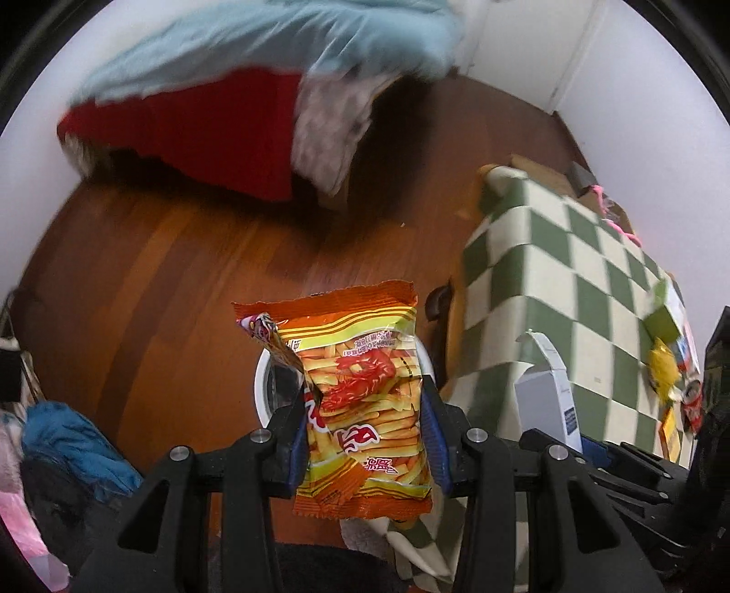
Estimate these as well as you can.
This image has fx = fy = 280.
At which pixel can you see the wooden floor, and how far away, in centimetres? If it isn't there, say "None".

160,273, 70.1 cm

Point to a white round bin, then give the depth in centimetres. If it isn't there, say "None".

263,387, 35.6 cm

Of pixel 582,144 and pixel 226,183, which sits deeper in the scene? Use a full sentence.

Between pixel 582,144 and pixel 226,183, the greater distance from the camera belongs to pixel 582,144.

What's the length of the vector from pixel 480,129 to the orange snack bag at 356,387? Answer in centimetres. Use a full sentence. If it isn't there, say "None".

The distance from pixel 480,129 to the orange snack bag at 356,387 is 167.7 cm.

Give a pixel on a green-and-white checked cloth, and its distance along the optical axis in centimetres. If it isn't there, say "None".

570,273, 29.3 cm

